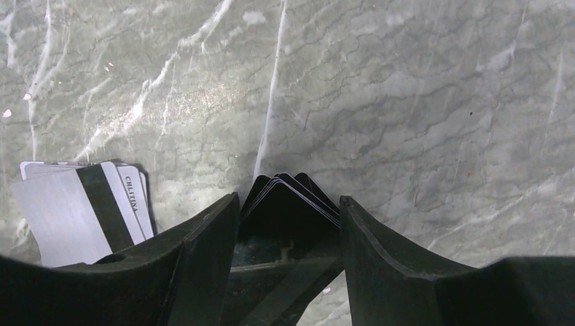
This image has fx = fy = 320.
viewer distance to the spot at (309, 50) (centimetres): 13.4
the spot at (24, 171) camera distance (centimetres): 15.5
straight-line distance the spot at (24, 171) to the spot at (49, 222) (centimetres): 2.7
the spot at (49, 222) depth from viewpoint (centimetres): 15.9
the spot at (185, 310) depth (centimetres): 8.3
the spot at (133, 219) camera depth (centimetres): 15.6
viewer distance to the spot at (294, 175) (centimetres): 14.9
